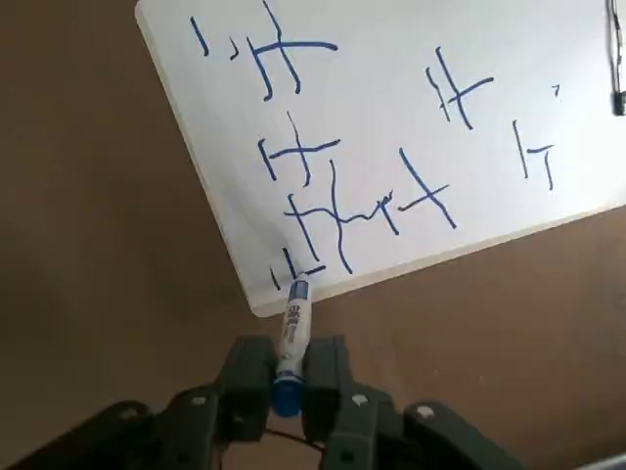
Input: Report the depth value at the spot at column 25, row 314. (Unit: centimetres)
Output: 28
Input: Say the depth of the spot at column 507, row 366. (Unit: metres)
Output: 0.31
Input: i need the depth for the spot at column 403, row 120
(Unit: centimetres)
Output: 25
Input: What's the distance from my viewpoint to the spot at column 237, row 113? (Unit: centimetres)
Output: 25
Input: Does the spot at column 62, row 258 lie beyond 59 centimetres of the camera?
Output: No
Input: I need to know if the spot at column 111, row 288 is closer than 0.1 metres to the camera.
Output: No
